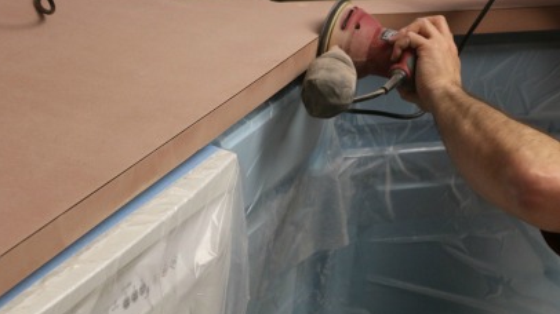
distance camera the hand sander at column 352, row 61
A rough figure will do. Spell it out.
Two hundred sixty centimetres.

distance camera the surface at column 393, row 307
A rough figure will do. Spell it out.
Three hundred eighteen centimetres.

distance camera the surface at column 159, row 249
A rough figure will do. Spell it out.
Two hundred twenty-one centimetres.

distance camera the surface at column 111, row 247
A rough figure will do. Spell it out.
Two hundred twelve centimetres.

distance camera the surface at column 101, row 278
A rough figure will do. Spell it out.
Two hundred nine centimetres.

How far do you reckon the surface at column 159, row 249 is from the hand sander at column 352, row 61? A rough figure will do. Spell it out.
Fifty-eight centimetres.

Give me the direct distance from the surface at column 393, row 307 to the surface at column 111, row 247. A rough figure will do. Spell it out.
One hundred twenty centimetres.

